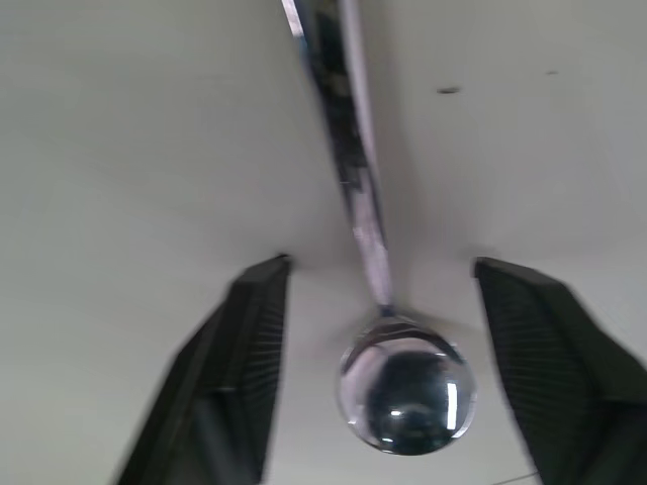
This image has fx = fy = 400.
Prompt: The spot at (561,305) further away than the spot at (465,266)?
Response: nope

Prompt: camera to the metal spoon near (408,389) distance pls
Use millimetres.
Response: 99 mm

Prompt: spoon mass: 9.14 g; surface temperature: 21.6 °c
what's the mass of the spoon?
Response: the spoon's mass is 9.14 g.

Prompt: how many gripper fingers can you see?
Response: two fingers

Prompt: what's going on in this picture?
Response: a shiny metal spoon lies on a pale surface with its round end between two dark, ridged gripper fingers.

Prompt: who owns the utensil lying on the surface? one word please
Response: unknown

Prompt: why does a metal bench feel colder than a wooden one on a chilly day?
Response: metal conducts heat away from your skin faster than wood does.

